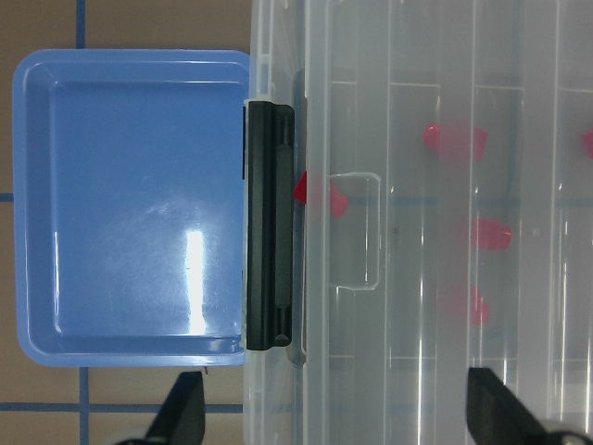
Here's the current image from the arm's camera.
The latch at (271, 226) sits 31cm from the camera.
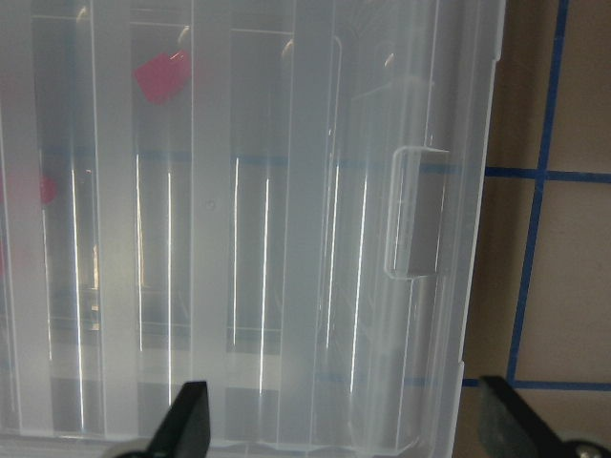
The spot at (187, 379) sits 46cm from the camera.
